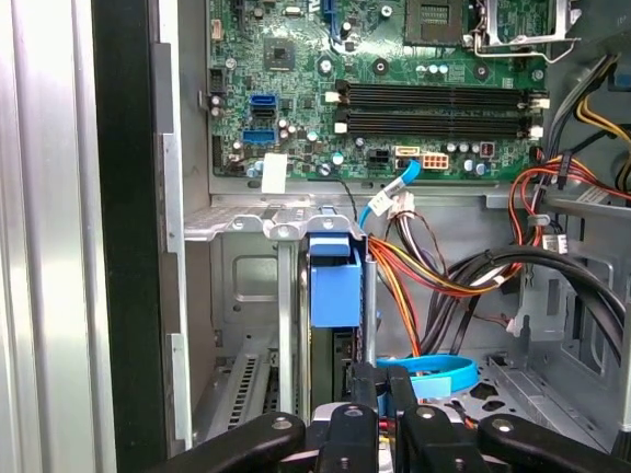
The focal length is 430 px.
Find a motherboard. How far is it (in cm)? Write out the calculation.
Pixel: (346, 70)
Edge pixels: (209, 64), (545, 64)
Span in pixels = 545 − 209 = 336 px
Physical span ≈ 24.4 cm
Depth = focal length × physical span ÷ span in pixels = 430 × 24.4 ÷ 336 = 31.2 cm
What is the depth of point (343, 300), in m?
0.184
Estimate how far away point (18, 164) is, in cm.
31.3
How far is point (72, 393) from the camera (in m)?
0.336
